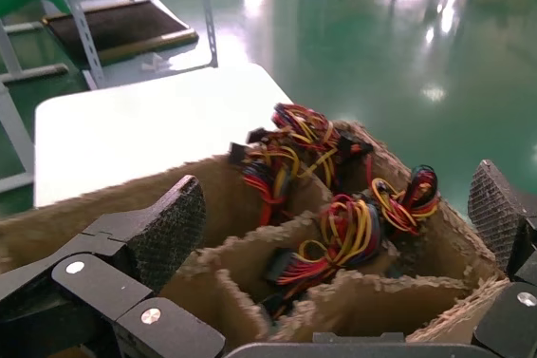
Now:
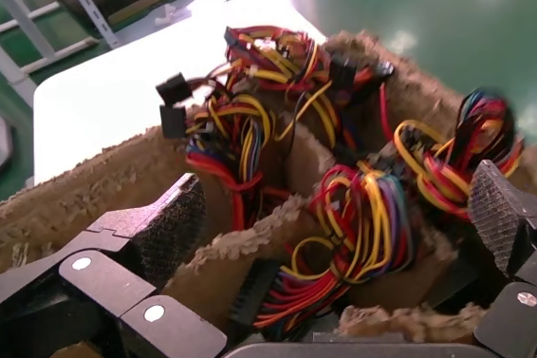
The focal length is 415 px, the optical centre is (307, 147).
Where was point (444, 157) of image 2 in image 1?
[398, 200]
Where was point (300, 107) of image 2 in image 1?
[315, 160]
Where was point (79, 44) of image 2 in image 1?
[48, 68]
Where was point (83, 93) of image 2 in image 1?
[86, 118]
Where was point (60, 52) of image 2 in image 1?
[27, 71]
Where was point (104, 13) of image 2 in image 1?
[97, 50]
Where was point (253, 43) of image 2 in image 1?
[292, 115]
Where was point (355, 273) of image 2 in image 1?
[341, 259]
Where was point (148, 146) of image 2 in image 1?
[212, 167]
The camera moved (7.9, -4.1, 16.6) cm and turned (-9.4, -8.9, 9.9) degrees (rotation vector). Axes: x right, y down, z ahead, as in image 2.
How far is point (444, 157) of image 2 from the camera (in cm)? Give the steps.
Match in image 1: (398, 200)
Lens distortion: small
With the camera's turn undone = (398, 200) rotated by (9.4, 8.9, -9.9) degrees = (470, 110)
Shift in y = 110 - 157 = -47 px
Pixels from centre = 110 - 147 = -37 px
Depth = (focal length · move down - pixels from centre · move ahead) / shift = (415 · (-4.1) - (-37) · 16.6) / (-47) = (-1701.5 - (-614.2)) / (-47) = -1087.3 / (-47) = 23.1 cm
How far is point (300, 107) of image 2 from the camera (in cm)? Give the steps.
Match in image 1: (315, 160)
Lens distortion: small
With the camera's turn undone = (315, 160) rotated by (9.4, 8.9, -9.9) degrees = (377, 84)
Shift in x = 377 - 300 = 77 px
Pixels from centre = 377 - 307 = 70 px
Depth = (focal length · move right - pixels from centre · move ahead) / shift = (415 · 7.9 - 70 · 16.6) / 77 = (3278.5 - 1162) / 77 = 2116.5 / 77 = 27.5 cm
